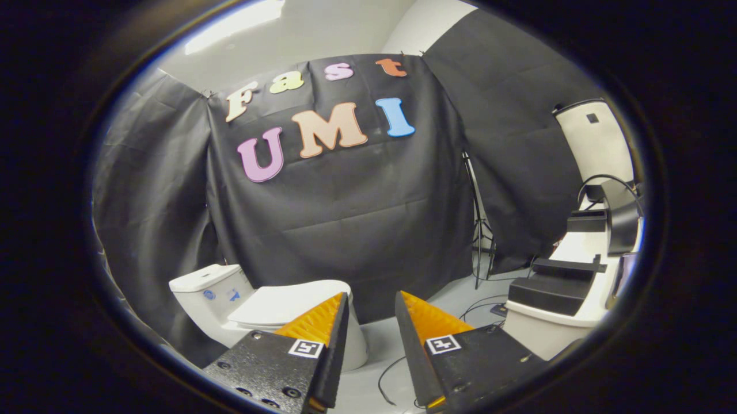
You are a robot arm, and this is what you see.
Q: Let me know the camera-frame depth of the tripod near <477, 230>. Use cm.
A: 93.8cm
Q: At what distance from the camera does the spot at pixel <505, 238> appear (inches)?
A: 30.9in
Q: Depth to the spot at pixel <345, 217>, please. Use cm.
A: 77.5cm
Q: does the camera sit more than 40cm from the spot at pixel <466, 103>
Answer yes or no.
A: yes
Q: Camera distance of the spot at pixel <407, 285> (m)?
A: 0.798m
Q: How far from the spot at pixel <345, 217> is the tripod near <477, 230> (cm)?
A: 73.6cm
